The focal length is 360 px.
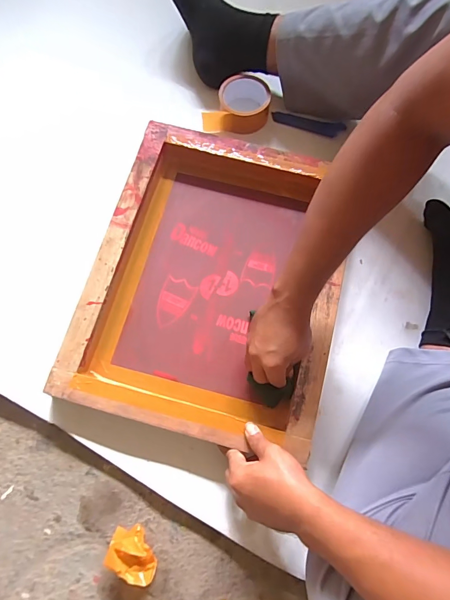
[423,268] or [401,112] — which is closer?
[401,112]

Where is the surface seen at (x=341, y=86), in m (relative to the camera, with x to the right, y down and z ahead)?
(0.193, -0.355, 0.592)

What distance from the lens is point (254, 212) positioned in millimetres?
608

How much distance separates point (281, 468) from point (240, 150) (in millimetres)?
482

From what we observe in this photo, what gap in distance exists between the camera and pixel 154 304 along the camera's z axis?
1.844 feet

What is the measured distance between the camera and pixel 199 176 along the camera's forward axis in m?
0.617

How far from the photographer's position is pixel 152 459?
0.508 m

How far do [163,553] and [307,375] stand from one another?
0.315 metres

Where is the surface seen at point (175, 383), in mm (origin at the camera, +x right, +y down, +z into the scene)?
(-74, 126, 537)

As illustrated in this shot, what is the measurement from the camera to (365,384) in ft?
1.799

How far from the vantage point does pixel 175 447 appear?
532 millimetres

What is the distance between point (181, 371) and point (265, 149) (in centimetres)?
38.8

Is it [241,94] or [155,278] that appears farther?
[241,94]

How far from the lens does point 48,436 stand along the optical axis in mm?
521

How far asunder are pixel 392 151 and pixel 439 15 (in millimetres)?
269

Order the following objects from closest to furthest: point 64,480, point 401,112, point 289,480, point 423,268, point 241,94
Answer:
1. point 401,112
2. point 289,480
3. point 64,480
4. point 423,268
5. point 241,94

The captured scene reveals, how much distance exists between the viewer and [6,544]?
484 mm

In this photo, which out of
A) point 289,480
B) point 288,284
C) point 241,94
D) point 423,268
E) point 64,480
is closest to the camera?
point 289,480

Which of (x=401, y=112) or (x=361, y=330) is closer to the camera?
(x=401, y=112)

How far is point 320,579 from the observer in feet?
1.246

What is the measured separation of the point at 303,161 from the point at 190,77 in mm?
284

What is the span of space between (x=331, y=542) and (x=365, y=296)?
0.361 m

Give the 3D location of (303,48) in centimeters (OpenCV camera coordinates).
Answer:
(12.7, -40.5, 57.4)
